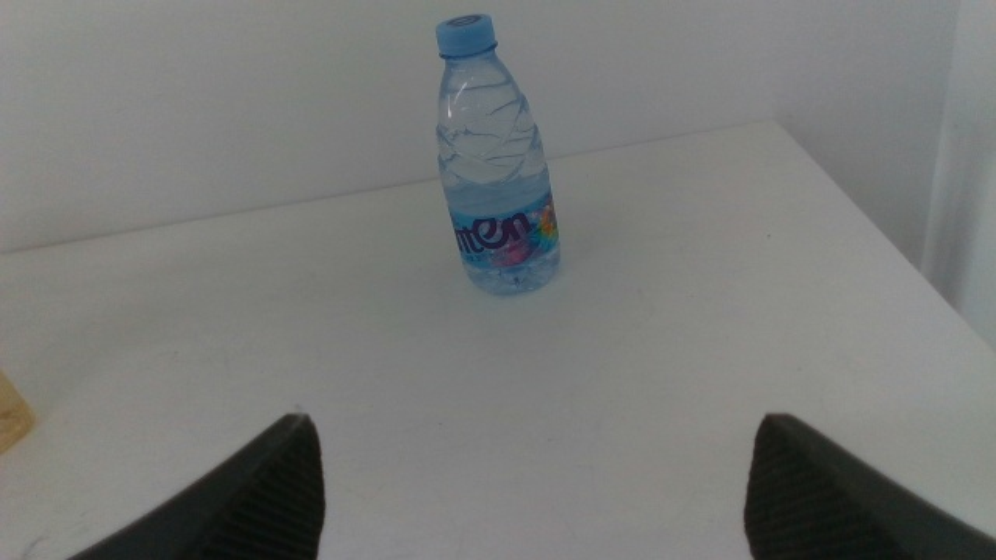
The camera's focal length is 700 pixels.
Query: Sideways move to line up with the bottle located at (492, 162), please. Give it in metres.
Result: Left by 0.011 m.
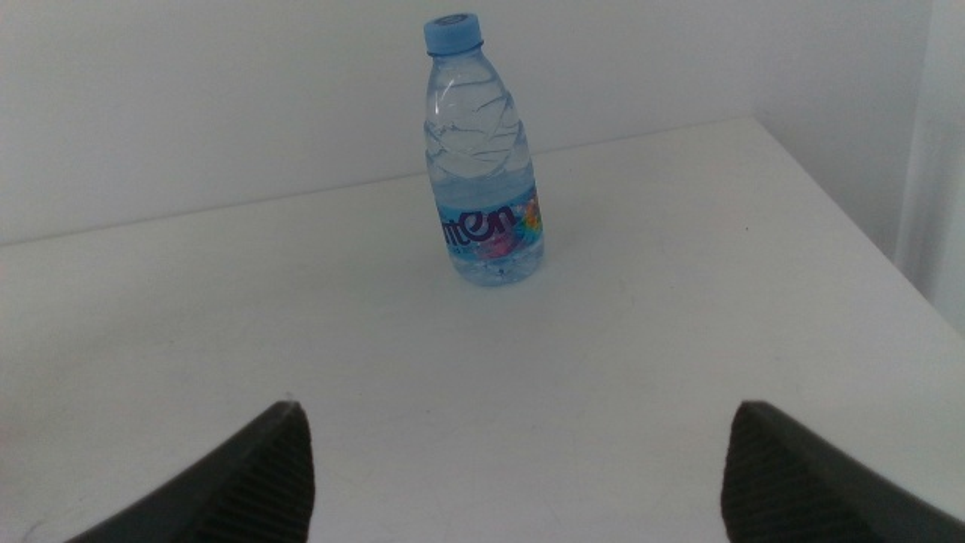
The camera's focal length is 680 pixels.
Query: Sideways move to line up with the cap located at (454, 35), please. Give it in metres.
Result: Left by 0.023 m.
